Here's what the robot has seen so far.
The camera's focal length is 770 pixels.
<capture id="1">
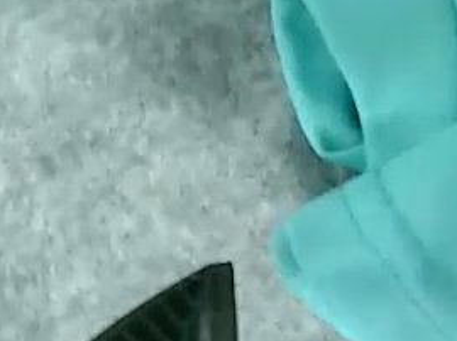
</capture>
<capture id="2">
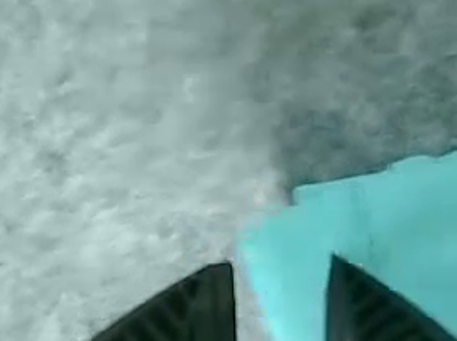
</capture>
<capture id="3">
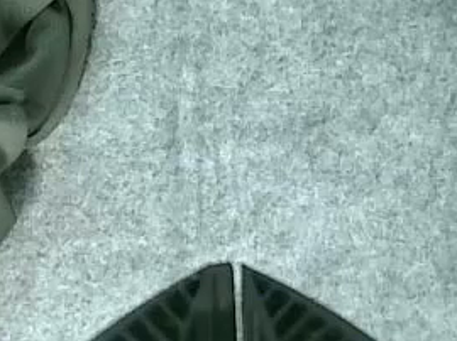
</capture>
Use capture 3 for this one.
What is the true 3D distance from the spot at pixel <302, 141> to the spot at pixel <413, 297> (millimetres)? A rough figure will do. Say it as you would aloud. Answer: sixty-three millimetres
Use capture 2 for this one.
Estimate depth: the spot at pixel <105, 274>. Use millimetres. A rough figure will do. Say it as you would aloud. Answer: one hundred fifty-eight millimetres
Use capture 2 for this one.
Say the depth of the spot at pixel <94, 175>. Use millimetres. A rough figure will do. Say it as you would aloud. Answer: one hundred forty-eight millimetres
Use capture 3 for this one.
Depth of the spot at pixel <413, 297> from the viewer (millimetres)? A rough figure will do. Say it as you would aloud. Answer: two hundred thirty-four millimetres
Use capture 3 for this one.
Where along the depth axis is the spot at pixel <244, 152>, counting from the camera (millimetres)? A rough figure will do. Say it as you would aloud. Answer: two hundred sixteen millimetres
